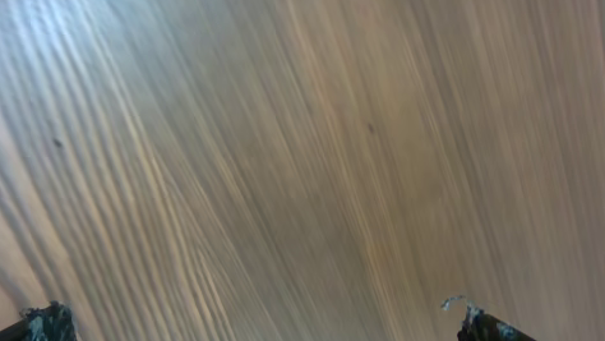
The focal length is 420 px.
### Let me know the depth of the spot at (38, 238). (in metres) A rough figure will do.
0.23 metres

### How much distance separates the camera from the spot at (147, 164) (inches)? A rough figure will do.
10 inches

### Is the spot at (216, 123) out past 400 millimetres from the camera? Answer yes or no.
no

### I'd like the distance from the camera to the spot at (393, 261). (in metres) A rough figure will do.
0.36 metres

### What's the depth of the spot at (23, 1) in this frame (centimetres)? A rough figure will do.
22 centimetres

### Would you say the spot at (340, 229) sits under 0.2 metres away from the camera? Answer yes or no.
no

